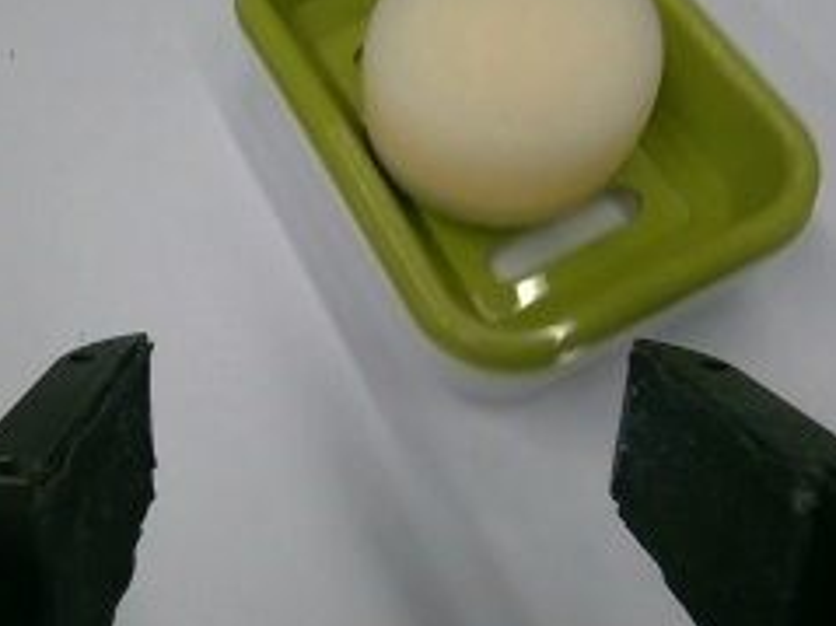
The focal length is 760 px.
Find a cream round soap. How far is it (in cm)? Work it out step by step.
Location: (515, 26)
Edge pixels: (368, 26), (644, 118)
Size in pixels = sqrt((644 - 368)^2 + (118 - 26)^2) = 291 px
True size: about 6.3 cm
Depth = focal length * true size / size in pixels = 760 * 6.3 / 291 = 16.5 cm
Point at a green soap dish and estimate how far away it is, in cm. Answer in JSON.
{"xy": [715, 180], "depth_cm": 18.4}
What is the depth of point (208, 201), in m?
0.208
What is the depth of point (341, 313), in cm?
19.3
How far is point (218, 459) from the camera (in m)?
0.183
